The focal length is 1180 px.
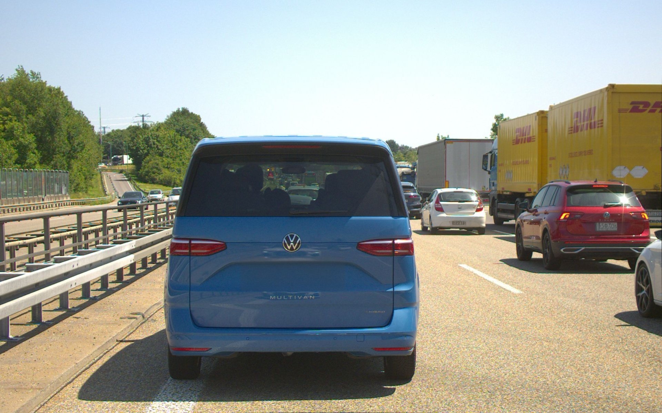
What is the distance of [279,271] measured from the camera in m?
8.49

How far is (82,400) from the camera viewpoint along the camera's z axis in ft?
27.2

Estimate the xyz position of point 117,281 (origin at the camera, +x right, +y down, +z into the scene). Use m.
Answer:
(-2.89, 1.07, 16.18)

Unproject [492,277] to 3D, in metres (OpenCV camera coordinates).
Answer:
(2.73, 1.25, 19.66)

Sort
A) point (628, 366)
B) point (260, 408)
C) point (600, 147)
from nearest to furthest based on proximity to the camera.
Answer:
point (260, 408) → point (628, 366) → point (600, 147)

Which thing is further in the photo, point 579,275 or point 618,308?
point 579,275

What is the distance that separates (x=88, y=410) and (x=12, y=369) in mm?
1475

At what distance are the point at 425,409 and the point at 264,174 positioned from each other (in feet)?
6.66

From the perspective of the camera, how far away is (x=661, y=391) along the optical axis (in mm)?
8756

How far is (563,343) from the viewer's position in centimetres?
1139

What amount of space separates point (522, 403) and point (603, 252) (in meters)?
12.8

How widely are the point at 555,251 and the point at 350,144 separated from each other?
13.7 m

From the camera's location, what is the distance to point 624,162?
29374mm

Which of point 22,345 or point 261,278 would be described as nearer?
point 261,278

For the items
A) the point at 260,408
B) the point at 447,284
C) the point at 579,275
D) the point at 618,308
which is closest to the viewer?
the point at 260,408

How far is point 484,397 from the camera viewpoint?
839cm

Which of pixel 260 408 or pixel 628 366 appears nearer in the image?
pixel 260 408

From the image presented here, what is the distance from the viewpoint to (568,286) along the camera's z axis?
17991 millimetres

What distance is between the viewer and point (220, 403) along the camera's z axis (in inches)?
323

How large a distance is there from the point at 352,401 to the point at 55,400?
2056 mm

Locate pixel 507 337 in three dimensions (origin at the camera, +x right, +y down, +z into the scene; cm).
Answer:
(179, 135, 1188)

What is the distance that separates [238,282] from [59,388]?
4.89ft

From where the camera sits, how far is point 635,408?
320 inches
